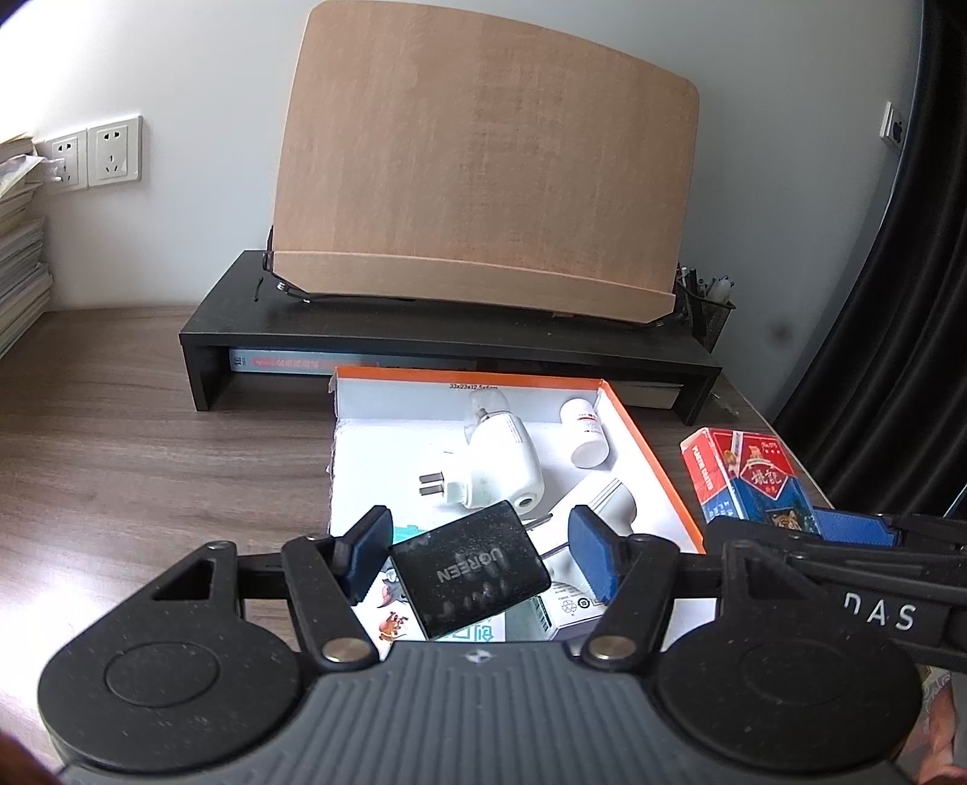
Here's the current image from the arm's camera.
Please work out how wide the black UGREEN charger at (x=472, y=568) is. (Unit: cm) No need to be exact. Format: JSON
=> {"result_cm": 4}
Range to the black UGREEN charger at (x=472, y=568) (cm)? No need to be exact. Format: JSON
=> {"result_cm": 12}
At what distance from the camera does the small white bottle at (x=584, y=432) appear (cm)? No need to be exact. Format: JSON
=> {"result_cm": 35}
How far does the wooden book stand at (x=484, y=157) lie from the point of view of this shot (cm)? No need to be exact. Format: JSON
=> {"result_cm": 34}
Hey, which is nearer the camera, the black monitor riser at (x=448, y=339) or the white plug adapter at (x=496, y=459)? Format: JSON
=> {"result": "white plug adapter"}
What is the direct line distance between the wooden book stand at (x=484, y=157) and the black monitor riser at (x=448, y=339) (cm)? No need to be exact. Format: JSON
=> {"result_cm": 16}
